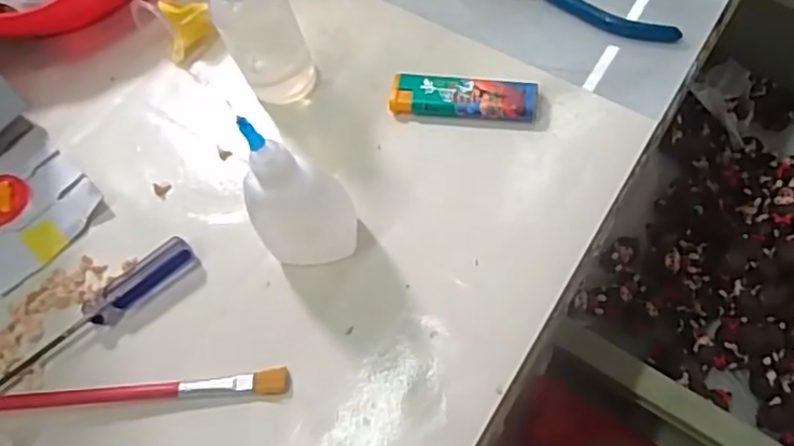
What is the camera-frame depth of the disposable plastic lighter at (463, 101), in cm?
36.6
